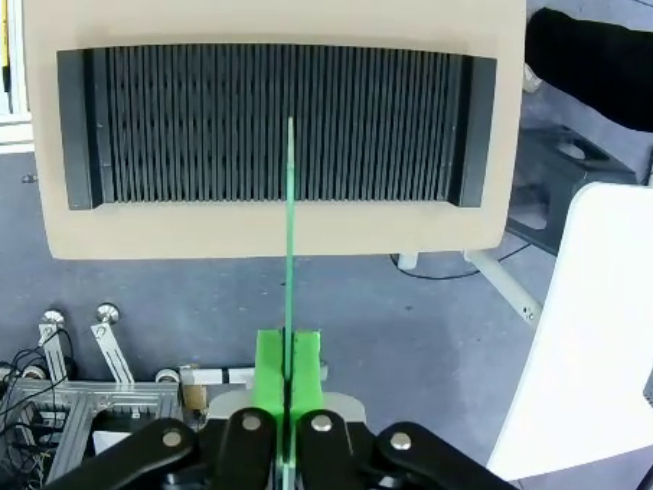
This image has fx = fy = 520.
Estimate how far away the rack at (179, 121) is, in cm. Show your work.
True size ≈ 17.8 cm
Edges: (276, 43), (277, 198)
Size in pixels = sqrt((277 - 276)^2 + (198 - 43)^2) = 155 px
Distance = focal length * true size / size in pixels = 520 * 17.8 / 155 = 59.7 cm
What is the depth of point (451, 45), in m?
0.572
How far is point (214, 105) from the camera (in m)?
0.557
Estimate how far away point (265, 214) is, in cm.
62.5
